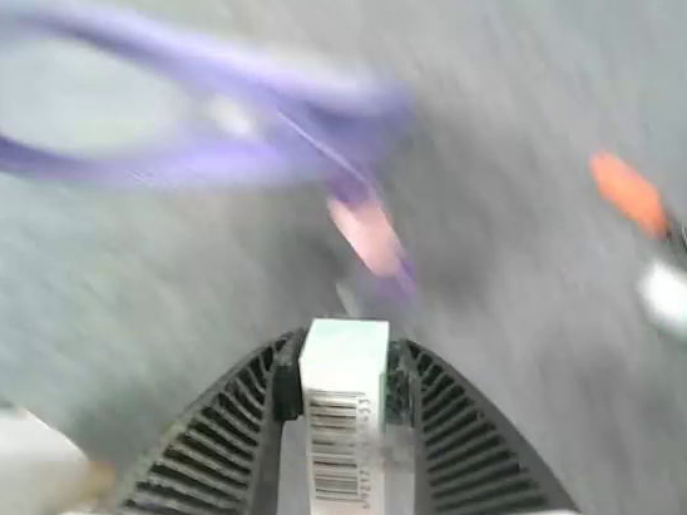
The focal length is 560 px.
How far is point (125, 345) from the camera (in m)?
0.310
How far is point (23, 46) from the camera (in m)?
0.367
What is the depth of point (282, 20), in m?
0.362
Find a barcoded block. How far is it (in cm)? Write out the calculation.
Position in the image: (340, 444)
Edges: (306, 439), (381, 439)
Apparent span = 381 - 306 = 75 px
Physical span ≈ 1.6 cm
Distance from the camera = focal length × physical span / apparent span = 560 × 1.6 / 75 = 11.9 cm
